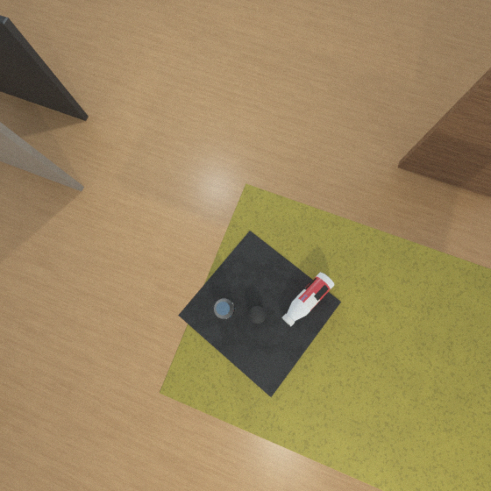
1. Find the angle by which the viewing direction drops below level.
About 77 degrees
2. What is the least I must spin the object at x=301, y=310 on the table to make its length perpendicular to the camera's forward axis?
About 45 degrees
